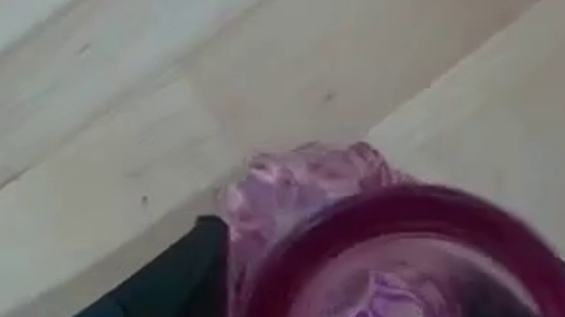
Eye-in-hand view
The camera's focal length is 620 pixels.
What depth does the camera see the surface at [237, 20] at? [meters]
0.176 m

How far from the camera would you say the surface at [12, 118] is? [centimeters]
17.2 cm

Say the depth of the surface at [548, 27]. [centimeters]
17.9 cm

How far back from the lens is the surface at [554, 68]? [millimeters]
179 mm

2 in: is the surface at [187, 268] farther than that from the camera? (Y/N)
Y

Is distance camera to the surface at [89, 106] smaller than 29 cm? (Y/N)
Y

